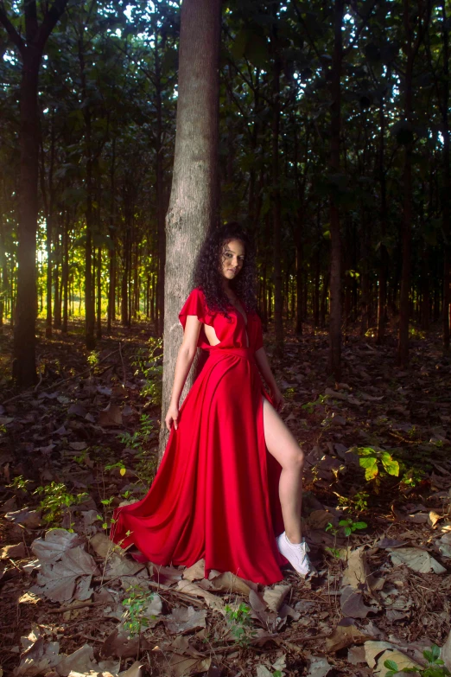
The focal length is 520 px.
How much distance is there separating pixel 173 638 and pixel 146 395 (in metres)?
3.91

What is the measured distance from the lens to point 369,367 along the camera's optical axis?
9.23 m

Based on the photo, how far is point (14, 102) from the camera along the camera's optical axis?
9836 mm

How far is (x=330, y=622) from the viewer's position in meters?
2.61

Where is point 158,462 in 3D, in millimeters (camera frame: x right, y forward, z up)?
(-517, 4051, -954)

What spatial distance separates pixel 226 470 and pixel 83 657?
1.18 m

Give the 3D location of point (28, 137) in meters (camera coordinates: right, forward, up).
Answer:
(-2.71, 7.21, 2.75)

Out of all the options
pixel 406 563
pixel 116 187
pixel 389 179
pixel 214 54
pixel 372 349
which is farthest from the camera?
pixel 116 187

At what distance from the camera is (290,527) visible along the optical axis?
9.96 feet

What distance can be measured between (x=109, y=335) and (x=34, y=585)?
13696 millimetres

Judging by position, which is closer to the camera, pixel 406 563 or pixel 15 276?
pixel 406 563

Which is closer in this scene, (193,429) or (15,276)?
(193,429)

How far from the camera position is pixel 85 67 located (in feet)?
33.2

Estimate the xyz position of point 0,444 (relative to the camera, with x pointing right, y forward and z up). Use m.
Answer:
(-2.11, 4.91, -1.00)

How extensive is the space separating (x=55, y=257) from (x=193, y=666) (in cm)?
1467

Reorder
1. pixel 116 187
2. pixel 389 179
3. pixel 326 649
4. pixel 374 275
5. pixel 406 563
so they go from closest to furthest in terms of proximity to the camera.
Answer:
pixel 326 649 → pixel 406 563 → pixel 389 179 → pixel 116 187 → pixel 374 275

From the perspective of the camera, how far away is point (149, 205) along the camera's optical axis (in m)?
18.0

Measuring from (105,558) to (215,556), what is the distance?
0.65m

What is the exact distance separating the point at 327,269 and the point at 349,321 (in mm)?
2714

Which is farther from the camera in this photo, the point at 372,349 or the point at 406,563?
the point at 372,349

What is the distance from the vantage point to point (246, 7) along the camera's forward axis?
170 inches

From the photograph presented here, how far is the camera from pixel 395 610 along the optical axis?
2.67 metres

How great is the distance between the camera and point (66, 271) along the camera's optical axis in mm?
14617
